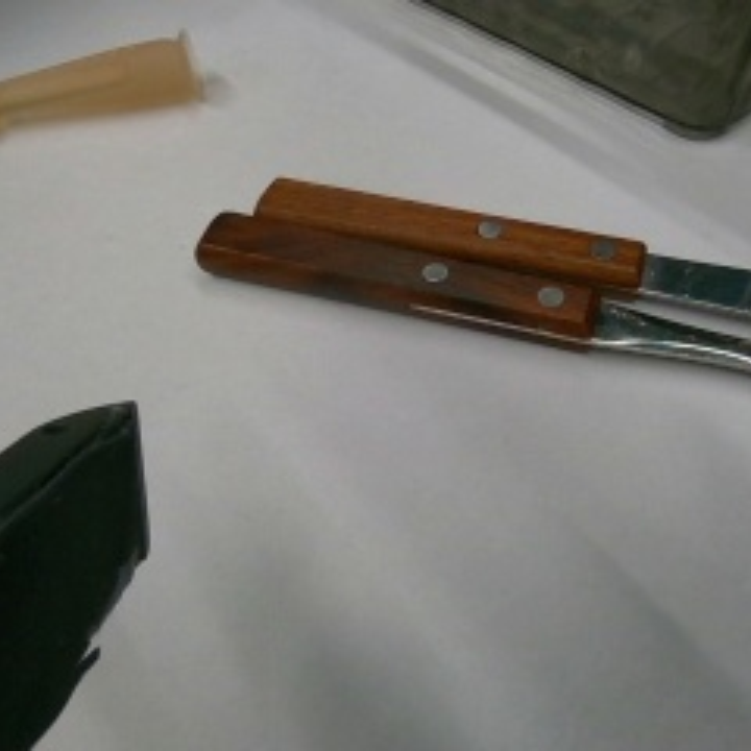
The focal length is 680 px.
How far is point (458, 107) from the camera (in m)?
0.210
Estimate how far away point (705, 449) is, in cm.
13.3
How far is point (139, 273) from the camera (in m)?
0.176
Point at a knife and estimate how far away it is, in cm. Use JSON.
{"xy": [592, 258], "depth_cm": 15.4}
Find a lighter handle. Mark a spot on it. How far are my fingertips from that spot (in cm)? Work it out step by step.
Where the fingertips would meet: at (453, 428), depth ~ 11.2 cm
Lighter handle: at (139, 76), depth ~ 21.5 cm
Ahead = object depth - fingertip depth = 21.5 - 11.2 = 10.3 cm
Right of the fingertips ~ -9.1 cm
Down from the fingertips ~ -10.4 cm
Distance = sqrt(ahead**2 + right**2 + down**2) = sqrt(10.3**2 + (-9.1)**2 + (-10.4)**2) = 17.2 cm
